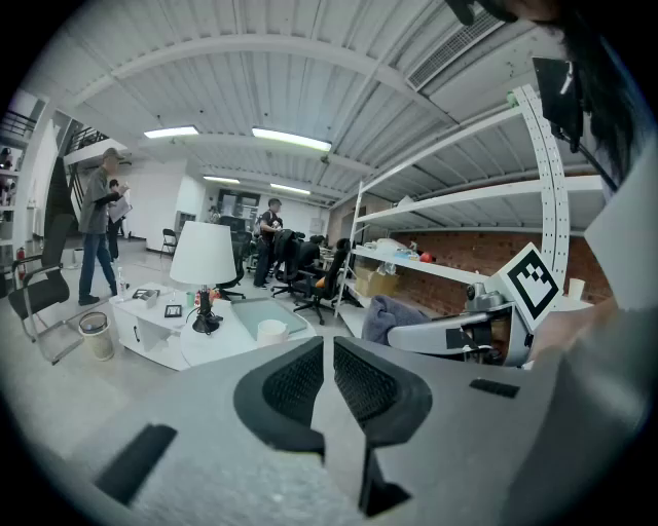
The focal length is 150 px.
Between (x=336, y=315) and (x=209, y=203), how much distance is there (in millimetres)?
5378

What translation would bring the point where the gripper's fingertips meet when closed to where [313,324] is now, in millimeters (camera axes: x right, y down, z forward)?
(-198, 740, 1767)

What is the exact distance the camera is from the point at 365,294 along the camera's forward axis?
1412 millimetres

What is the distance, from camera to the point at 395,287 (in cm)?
149.0

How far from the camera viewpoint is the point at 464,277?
0.608 meters

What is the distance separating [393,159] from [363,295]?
258.8 centimetres

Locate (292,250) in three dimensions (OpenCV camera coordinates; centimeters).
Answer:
(-53.3, -16.6, 229.5)

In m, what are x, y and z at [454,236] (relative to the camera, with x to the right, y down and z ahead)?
(1.212, -0.234, 1.243)

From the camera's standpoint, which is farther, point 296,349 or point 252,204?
point 252,204

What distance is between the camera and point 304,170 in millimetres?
3770

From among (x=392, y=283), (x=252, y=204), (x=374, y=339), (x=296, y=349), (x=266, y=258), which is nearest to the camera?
(x=296, y=349)

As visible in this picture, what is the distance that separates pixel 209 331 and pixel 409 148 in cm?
314.2

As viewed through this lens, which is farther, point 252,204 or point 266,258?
point 252,204

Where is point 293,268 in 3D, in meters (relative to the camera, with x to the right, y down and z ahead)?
(-0.521, 0.112, 2.312)

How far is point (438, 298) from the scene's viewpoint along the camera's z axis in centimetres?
134.5

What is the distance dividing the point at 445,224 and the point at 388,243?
60.6 cm

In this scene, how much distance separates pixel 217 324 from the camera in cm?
47.3

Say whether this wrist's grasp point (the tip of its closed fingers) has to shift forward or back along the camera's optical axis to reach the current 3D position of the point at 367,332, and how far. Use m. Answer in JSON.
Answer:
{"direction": "forward", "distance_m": 0.063}

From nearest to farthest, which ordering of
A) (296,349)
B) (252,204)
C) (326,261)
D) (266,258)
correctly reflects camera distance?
(296,349) → (266,258) → (326,261) → (252,204)

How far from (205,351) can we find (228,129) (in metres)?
3.602

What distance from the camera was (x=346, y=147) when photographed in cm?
254.6

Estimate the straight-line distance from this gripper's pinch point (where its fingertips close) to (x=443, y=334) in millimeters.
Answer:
98

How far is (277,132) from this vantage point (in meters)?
1.782

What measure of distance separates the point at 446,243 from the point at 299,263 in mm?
1957

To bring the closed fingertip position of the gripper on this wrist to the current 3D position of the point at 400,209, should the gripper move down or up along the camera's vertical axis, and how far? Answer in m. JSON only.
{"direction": "up", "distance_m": 0.484}

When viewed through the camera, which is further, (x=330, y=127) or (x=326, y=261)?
(x=326, y=261)

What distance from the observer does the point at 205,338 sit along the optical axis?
15.51 inches
